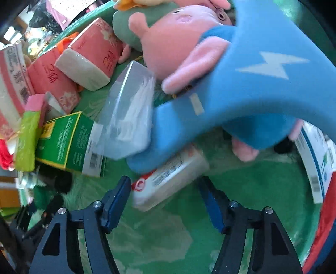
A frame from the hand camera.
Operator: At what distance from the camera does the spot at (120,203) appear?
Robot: 82mm
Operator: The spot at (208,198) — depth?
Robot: 88mm
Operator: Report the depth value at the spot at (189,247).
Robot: 95mm
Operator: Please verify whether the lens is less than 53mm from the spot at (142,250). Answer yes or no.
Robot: no
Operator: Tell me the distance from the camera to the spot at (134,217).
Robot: 107mm
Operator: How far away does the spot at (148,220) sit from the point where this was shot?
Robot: 105mm
